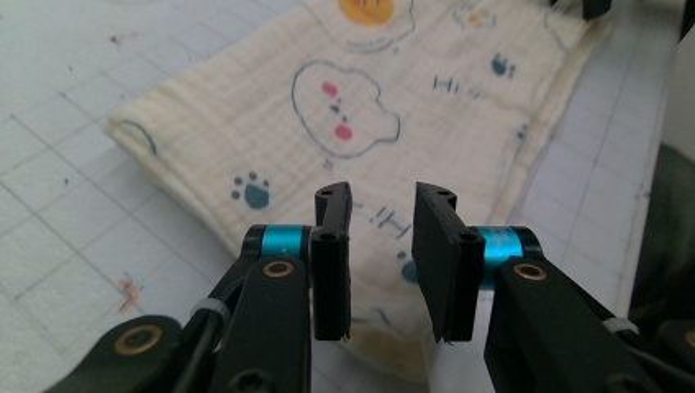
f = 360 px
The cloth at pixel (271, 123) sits 0.162 metres from the camera.
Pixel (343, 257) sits 0.074 metres from the camera.
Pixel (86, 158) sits 0.140 metres from the camera.
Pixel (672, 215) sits 0.257 metres from the camera.
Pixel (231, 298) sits 0.070 metres from the camera.
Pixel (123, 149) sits 0.133 metres from the camera.
